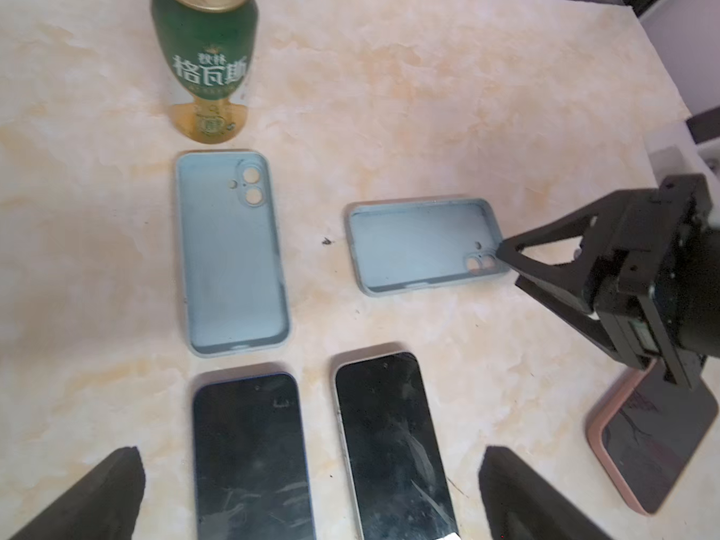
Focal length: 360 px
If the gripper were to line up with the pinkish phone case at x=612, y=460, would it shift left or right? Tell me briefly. For alignment with the pinkish phone case at x=612, y=460, the direction of travel is right.
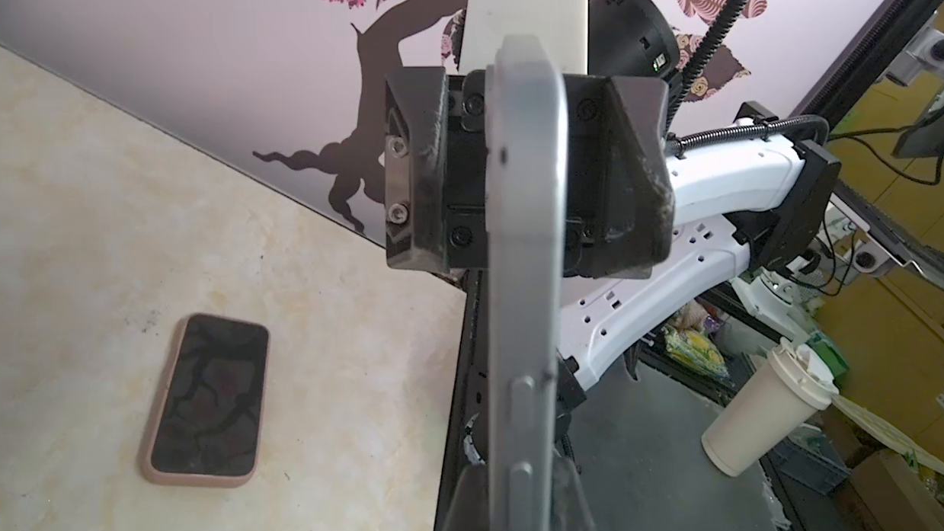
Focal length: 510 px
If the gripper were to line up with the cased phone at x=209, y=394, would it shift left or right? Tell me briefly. For alignment with the cased phone at x=209, y=394, the direction of travel is left.
